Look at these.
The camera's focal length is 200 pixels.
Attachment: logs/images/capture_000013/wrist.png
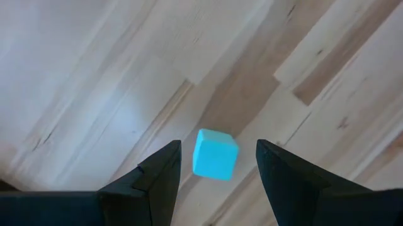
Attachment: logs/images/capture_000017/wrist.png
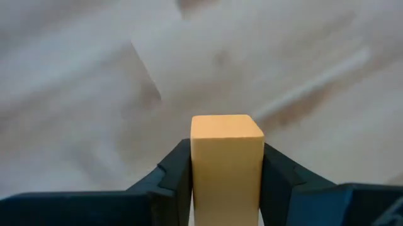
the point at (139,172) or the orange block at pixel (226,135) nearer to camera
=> I'd say the orange block at pixel (226,135).
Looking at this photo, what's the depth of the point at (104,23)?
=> The depth is 138 mm.
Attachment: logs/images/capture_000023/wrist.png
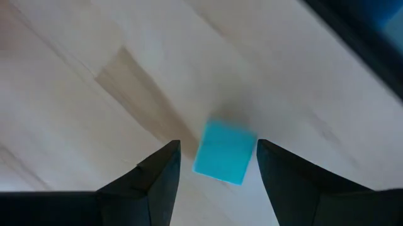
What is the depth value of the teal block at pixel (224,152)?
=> Maybe 116 mm.
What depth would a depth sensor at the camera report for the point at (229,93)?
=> Estimated at 147 mm.
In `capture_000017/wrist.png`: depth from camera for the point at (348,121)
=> 162 mm or so.
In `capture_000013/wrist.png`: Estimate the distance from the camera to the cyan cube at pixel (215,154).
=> The camera is 151 mm from the cyan cube at pixel (215,154).
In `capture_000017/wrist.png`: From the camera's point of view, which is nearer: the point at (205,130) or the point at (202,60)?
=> The nearer one is the point at (205,130).
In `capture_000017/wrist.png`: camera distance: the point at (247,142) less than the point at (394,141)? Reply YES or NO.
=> YES
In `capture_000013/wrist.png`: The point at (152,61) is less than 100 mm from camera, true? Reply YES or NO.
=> NO
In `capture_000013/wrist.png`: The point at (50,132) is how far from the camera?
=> It's about 170 mm away.
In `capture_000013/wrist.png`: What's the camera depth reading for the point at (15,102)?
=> 164 mm.
